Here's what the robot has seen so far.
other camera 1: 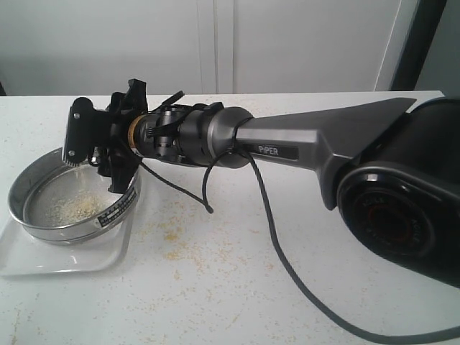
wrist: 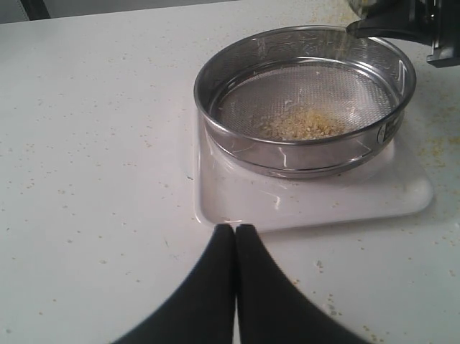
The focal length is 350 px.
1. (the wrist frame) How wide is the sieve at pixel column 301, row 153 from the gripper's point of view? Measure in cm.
roughly 18.8 cm
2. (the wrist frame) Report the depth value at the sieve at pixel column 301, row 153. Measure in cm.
Somewhere near 28.0 cm.
